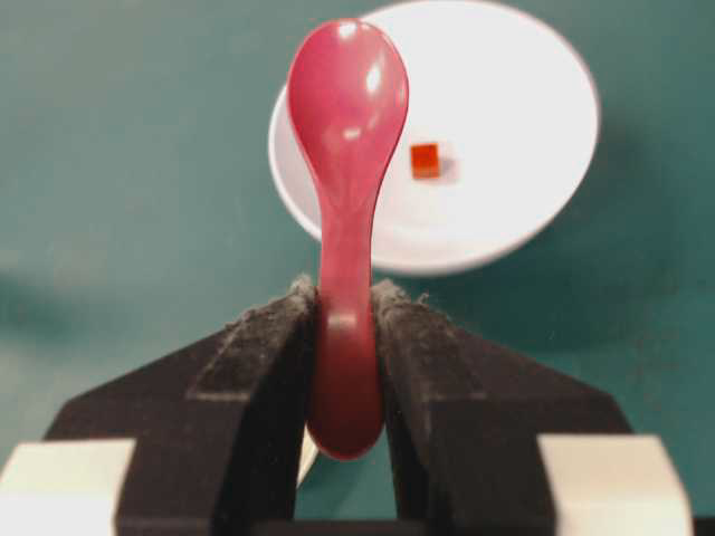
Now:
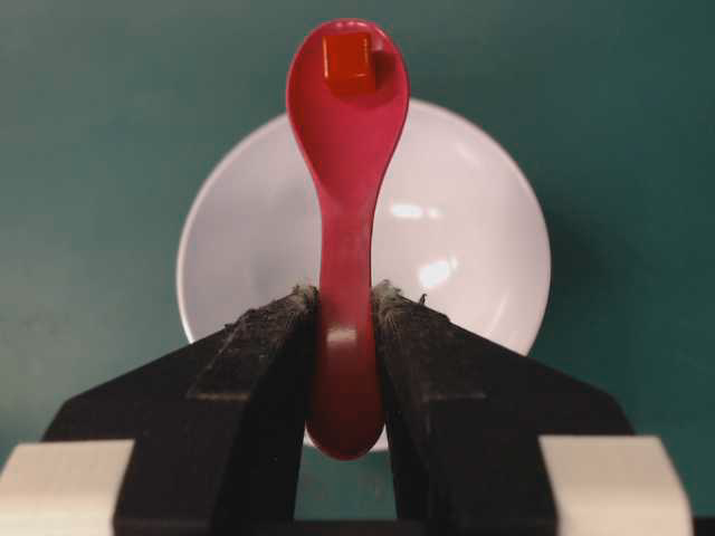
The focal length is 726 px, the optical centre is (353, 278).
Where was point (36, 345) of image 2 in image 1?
[135, 233]
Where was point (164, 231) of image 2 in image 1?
[248, 141]
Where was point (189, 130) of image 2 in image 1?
[271, 61]
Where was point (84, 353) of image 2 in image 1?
[176, 238]
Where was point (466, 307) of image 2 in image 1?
[516, 185]
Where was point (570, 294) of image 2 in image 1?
[612, 183]
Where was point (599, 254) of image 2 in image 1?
[639, 150]
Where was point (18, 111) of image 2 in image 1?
[124, 51]
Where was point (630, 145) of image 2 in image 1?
[666, 62]
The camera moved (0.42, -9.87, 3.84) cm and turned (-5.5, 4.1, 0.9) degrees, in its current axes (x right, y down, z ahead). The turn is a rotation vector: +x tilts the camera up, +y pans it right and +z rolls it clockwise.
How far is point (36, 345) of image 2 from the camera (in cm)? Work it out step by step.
In image 1: (135, 233)
Lens distortion: small
Without the rotation = (135, 233) rotated by (5.5, -4.1, -0.9) degrees = (73, 164)
Disparity in y = 164 − 345 = -181 px
Pixels from centre = 164 − 278 = -114 px
Depth = (focal length × move down − pixels from centre × move ahead) / disparity = (726 × (-9.87) − (-114) × 3.84) / (-181) = (-7165.62 − (-437.76)) / (-181) = -6727.86 / (-181) = 37.2 cm
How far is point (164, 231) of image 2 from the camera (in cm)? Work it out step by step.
In image 1: (248, 141)
Lens distortion: small
Without the rotation = (248, 141) rotated by (5.5, -4.1, -0.9) degrees = (188, 67)
Disparity in y = 67 − 231 = -164 px
Pixels from centre = 67 − 278 = -211 px
Depth = (focal length × move down − pixels from centre × move ahead) / disparity = (726 × (-9.87) − (-211) × 3.84) / (-164) = (-7165.62 − (-810.24)) / (-164) = -6355.38 / (-164) = 38.8 cm
